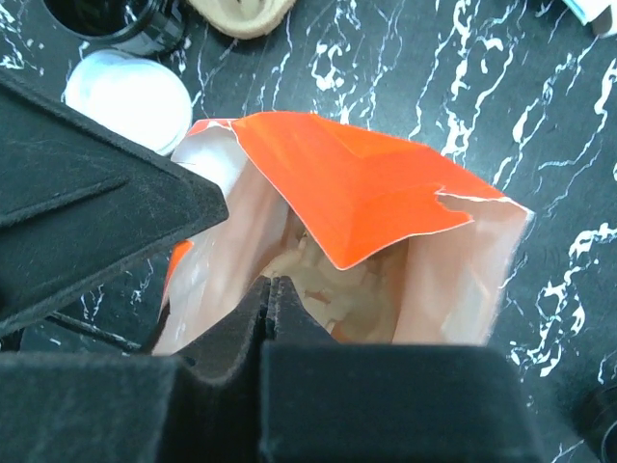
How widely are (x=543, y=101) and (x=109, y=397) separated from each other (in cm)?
43.9

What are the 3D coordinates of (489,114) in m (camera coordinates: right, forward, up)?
(0.165, 0.387, 0.107)

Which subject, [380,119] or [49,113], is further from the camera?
[380,119]

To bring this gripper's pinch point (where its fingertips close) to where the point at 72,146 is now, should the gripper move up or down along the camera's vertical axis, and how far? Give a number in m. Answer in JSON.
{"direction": "up", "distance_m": 0.042}

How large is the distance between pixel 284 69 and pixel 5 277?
1.095 ft

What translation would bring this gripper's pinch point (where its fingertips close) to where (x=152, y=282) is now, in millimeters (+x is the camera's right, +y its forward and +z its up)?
(-147, 274, -33)

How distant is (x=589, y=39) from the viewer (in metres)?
0.37

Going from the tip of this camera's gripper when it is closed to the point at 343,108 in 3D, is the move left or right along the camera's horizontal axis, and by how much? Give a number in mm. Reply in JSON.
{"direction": "right", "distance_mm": 46}

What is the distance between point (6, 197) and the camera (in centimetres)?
9.8

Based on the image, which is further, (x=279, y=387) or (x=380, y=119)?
(x=380, y=119)

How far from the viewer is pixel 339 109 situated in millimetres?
391

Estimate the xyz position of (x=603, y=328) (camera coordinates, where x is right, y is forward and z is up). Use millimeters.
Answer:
(288, 414, -95)

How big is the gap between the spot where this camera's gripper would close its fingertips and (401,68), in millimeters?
304

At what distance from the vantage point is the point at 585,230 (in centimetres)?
40.0

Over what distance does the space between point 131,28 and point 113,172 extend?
22.8cm

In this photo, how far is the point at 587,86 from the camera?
1.248ft

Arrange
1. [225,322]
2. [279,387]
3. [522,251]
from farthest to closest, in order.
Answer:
[522,251] > [225,322] > [279,387]

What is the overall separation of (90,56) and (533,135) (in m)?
0.42

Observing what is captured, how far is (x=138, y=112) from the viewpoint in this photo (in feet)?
1.22

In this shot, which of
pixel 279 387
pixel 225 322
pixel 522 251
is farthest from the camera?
pixel 522 251

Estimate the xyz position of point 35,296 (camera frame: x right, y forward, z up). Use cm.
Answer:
(-6.9, 10.2, -1.6)

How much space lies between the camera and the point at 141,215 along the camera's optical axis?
122 millimetres

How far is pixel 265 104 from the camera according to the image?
0.39 m

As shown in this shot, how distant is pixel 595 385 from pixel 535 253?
0.497ft

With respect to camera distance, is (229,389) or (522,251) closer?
(229,389)

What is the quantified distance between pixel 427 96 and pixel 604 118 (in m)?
0.16

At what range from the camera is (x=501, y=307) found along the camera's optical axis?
41.4cm
